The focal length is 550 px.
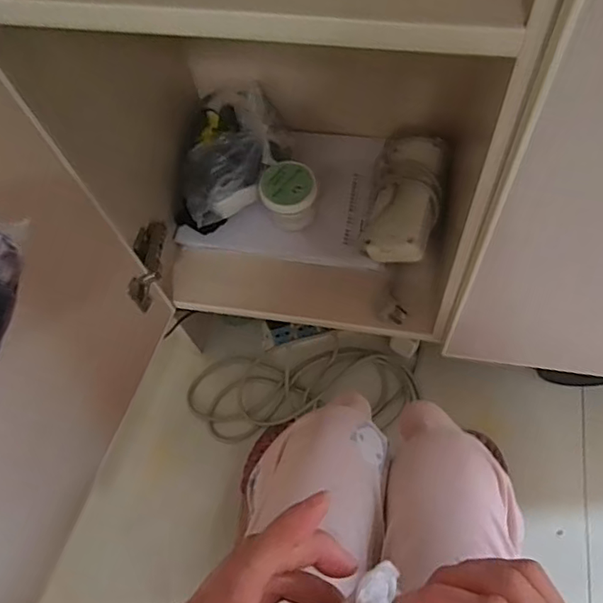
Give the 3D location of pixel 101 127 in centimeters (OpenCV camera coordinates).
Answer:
(-22.2, -19.5, 62.2)

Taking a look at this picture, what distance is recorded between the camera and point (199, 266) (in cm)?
79.7

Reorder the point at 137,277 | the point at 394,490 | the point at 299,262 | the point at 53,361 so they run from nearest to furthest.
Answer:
the point at 394,490 → the point at 53,361 → the point at 137,277 → the point at 299,262

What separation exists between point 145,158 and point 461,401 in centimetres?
60.0

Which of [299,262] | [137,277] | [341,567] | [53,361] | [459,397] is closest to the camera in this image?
[341,567]

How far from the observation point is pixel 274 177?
0.736m

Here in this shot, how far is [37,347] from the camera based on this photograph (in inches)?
22.85

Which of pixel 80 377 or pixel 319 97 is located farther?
pixel 319 97

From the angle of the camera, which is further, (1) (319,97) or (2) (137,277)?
(1) (319,97)

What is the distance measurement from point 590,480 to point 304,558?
75.9cm

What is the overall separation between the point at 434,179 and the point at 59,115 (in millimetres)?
441

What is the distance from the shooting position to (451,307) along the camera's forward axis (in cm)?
62.3

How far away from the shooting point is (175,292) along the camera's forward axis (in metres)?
0.794

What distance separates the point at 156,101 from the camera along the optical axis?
0.678 m

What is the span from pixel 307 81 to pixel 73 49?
32.1 cm

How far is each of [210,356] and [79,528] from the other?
1.075ft

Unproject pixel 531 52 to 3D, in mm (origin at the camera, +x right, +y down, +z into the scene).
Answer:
(135, -146, 314)

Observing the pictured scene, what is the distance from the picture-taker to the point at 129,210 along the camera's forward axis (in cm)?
69.8

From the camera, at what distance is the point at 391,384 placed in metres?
0.902

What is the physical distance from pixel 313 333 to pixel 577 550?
0.504m

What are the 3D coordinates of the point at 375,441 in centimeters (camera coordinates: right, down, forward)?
(6.4, 11.8, 45.9)

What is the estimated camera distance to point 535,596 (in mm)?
222

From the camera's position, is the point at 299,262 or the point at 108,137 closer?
the point at 108,137
